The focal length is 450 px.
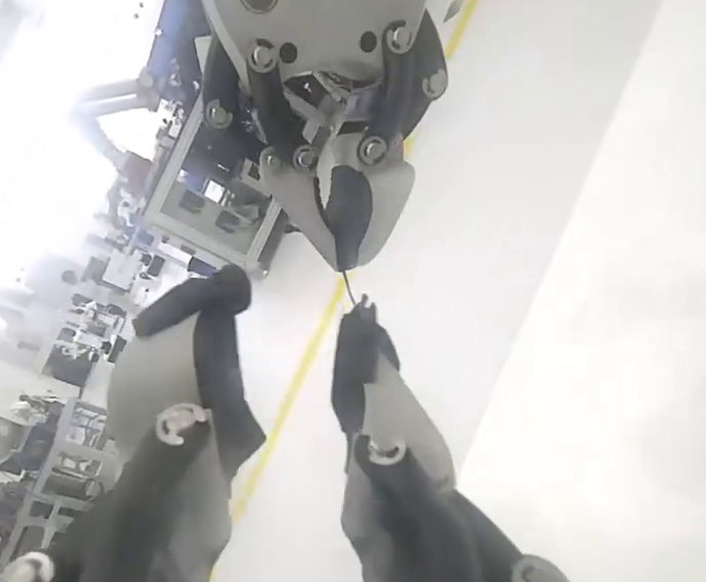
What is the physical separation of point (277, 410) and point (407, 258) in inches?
38.98

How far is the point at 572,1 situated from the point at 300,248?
1.668 m

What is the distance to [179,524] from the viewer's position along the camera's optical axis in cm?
7.3

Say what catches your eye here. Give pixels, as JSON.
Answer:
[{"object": "tie", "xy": [350, 290]}]

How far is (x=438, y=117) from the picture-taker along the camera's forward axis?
2177 millimetres

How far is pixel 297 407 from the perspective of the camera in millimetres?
2076

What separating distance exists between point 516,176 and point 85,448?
3.453m

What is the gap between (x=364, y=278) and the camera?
6.852 ft

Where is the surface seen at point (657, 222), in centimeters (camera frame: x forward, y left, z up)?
(39.5, -22.5, 4.8)

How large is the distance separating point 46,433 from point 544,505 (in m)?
4.068

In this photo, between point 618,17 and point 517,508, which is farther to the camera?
point 618,17

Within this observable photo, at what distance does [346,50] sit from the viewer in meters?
0.151

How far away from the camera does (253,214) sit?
3227 mm

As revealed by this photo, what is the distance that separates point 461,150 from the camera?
191.3 centimetres

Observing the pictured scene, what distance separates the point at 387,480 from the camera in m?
0.081

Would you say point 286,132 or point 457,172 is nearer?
point 286,132

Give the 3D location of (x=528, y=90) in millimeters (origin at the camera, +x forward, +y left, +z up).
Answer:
(1748, -572, 668)

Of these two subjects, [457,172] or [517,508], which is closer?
[517,508]
